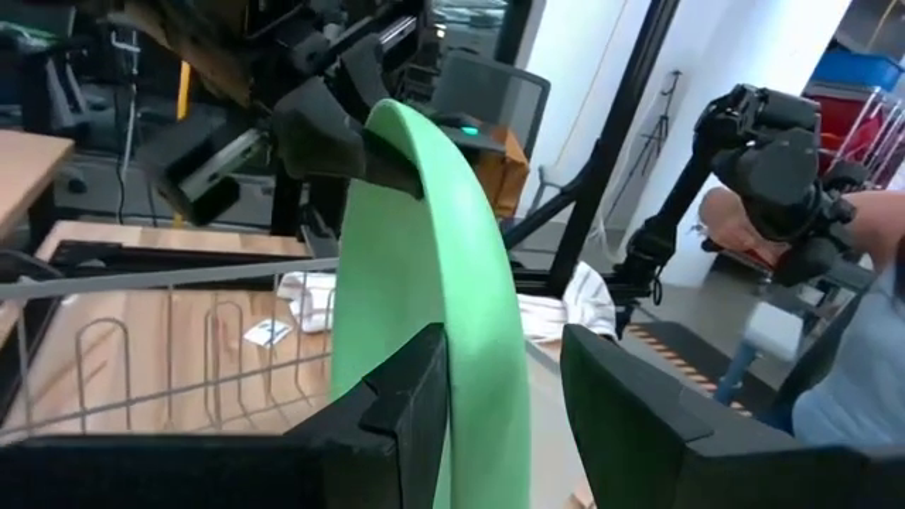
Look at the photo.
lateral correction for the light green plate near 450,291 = left
